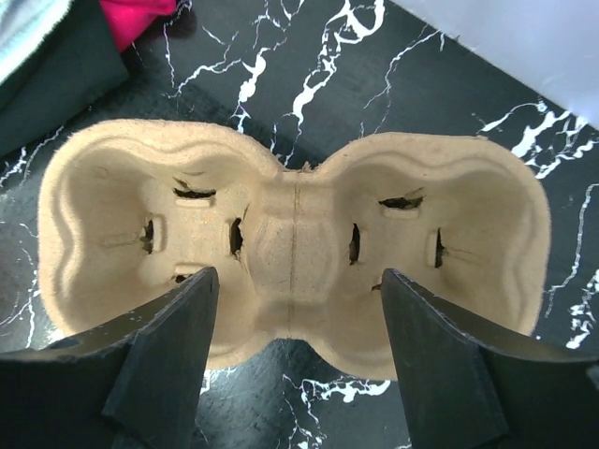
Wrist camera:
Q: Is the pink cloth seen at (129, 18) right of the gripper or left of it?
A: left
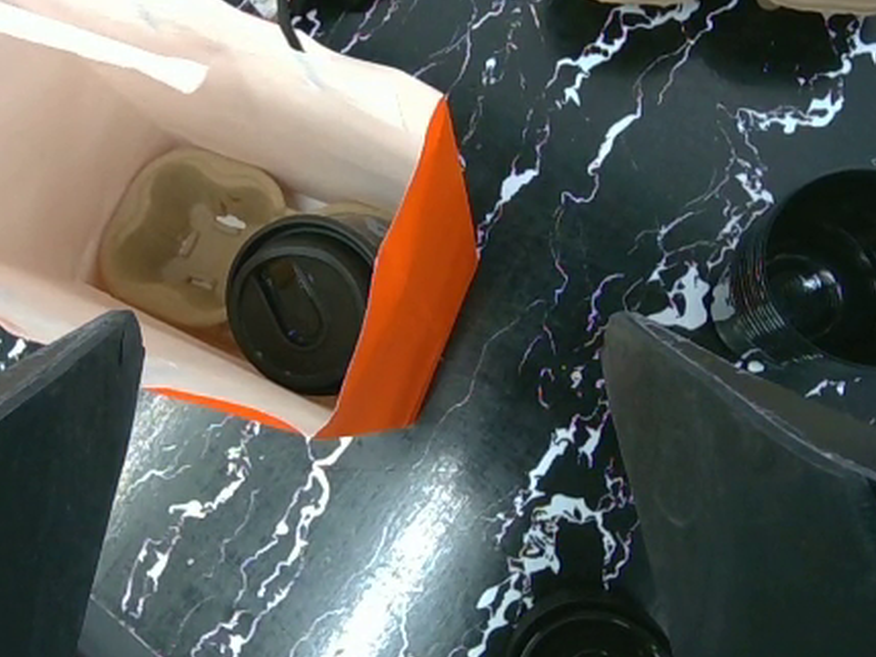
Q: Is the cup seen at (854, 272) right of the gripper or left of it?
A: right
